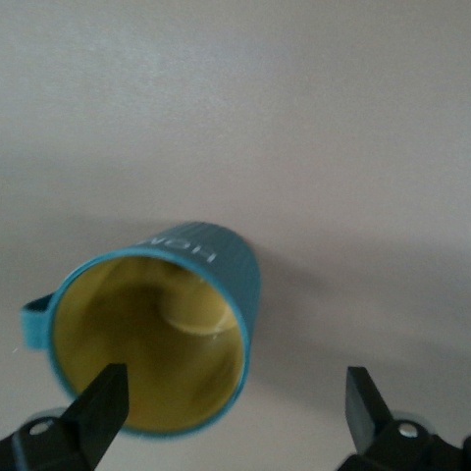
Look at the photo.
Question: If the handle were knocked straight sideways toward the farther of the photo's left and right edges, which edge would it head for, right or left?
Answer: right

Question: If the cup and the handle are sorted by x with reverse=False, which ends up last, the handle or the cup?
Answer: the cup

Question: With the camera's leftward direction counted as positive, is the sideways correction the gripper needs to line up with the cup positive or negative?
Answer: positive

